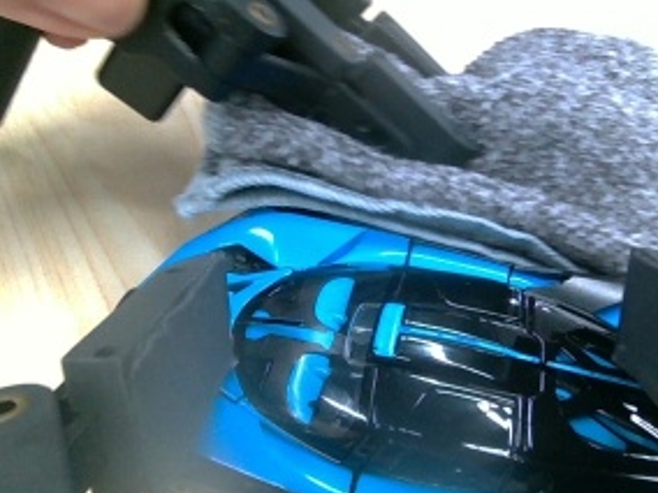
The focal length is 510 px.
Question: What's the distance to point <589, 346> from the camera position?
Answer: From the viewpoint of this photo, point <589, 346> is 3.3 in away.

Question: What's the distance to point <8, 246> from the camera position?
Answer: From the viewpoint of this photo, point <8, 246> is 6.0 in away.

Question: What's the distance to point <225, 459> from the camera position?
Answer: From the viewpoint of this photo, point <225, 459> is 3.2 in away.

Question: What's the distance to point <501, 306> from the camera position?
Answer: From the viewpoint of this photo, point <501, 306> is 3.6 in away.

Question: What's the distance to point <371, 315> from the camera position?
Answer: From the viewpoint of this photo, point <371, 315> is 3.6 in away.

